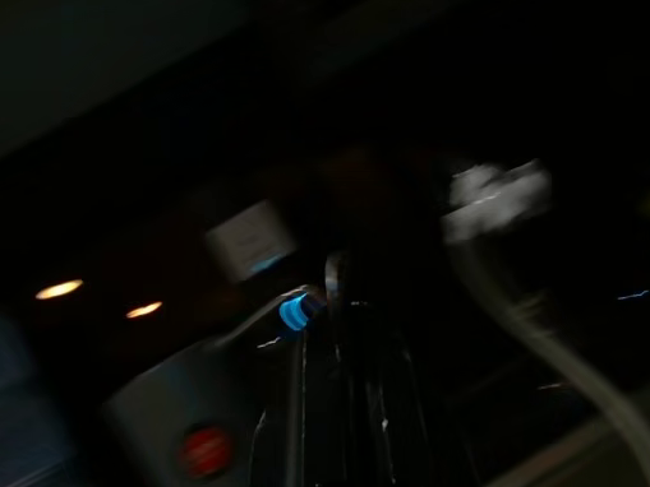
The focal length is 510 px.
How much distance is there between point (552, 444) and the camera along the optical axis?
51.7 centimetres

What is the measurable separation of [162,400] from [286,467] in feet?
1.321

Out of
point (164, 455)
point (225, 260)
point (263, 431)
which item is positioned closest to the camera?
point (263, 431)

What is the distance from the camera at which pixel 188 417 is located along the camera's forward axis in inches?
16.70

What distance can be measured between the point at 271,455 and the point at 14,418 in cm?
53.5

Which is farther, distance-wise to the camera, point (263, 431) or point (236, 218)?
point (236, 218)

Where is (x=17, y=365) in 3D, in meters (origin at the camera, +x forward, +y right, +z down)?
(0.521, -0.330, 0.131)

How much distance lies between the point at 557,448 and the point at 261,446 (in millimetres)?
539

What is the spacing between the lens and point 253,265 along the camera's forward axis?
0.680 metres

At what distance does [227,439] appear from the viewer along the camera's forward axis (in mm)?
420

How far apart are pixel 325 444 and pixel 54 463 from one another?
0.536m

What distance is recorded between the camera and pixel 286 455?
0.216ft

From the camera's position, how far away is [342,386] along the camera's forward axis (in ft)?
0.247

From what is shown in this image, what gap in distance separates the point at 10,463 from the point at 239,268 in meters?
0.337

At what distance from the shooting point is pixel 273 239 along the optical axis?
27.04 inches

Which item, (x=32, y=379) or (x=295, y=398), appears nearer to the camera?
(x=295, y=398)

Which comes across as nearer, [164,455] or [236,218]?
[164,455]

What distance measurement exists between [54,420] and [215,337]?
224 millimetres

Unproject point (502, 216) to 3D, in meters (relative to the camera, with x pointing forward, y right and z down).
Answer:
(0.420, 0.144, -0.022)

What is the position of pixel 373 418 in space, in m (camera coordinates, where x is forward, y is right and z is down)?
(0.069, 0.007, 0.024)

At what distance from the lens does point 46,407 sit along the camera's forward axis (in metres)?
0.526

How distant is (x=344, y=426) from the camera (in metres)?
0.069

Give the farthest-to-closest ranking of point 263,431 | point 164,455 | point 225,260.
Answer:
point 225,260, point 164,455, point 263,431
